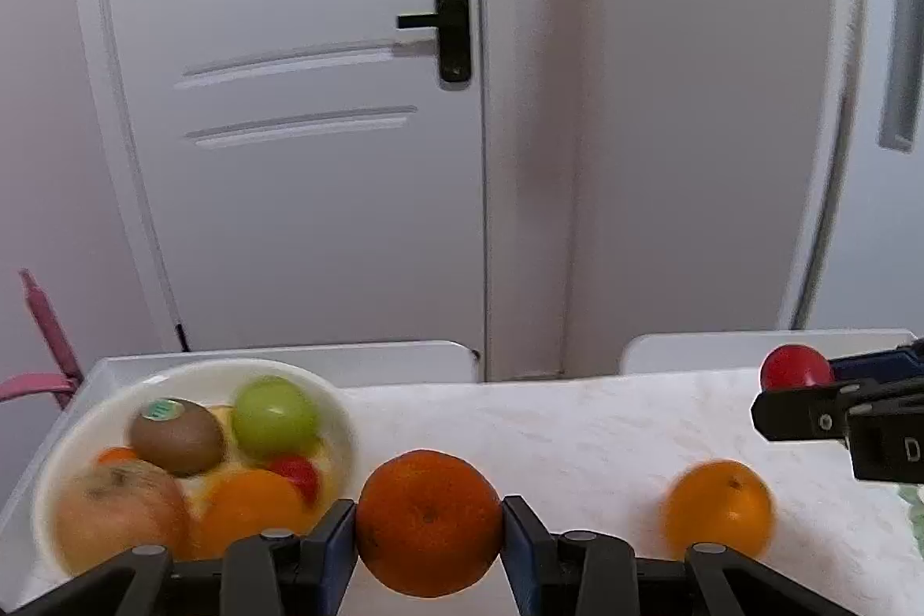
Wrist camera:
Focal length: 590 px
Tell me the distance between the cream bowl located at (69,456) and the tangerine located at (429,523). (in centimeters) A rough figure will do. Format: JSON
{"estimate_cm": 29}
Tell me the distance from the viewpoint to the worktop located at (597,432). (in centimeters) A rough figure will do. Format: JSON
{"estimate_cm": 36}
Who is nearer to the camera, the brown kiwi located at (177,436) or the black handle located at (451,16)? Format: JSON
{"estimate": "brown kiwi"}
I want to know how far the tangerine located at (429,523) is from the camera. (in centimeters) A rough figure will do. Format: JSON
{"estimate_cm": 13}
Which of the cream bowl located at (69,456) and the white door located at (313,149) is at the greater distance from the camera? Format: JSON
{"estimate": "white door"}
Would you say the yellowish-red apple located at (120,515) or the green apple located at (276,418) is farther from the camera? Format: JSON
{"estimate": "green apple"}
